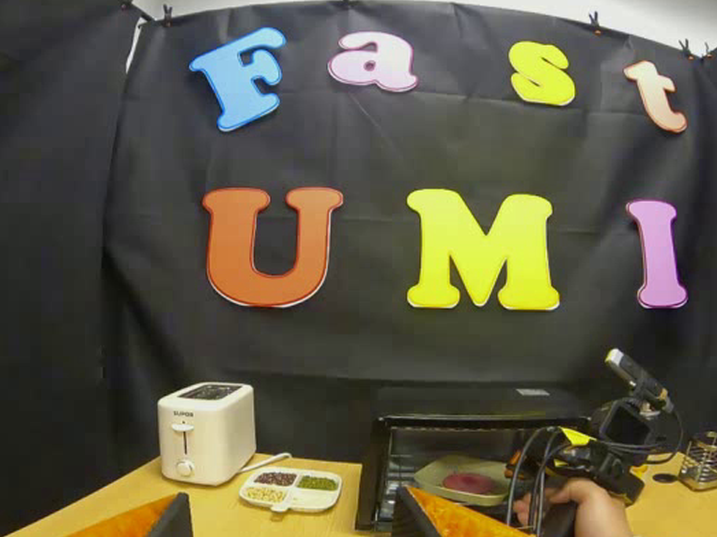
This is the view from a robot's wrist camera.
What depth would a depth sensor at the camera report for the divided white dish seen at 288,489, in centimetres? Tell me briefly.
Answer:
About 54.3 centimetres from the camera.
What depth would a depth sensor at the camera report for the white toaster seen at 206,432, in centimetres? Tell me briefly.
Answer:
About 56.7 centimetres from the camera.
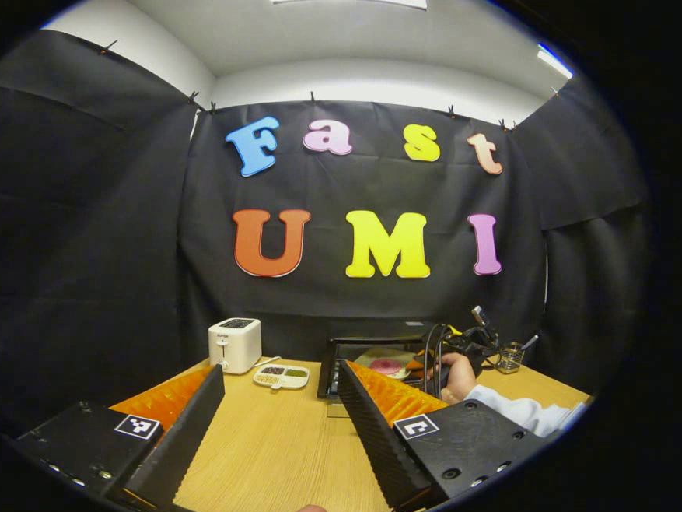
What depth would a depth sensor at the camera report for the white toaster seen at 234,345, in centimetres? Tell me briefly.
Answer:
About 57.3 centimetres from the camera.
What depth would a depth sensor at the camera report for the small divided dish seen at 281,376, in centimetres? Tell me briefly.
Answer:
About 58.0 centimetres from the camera.
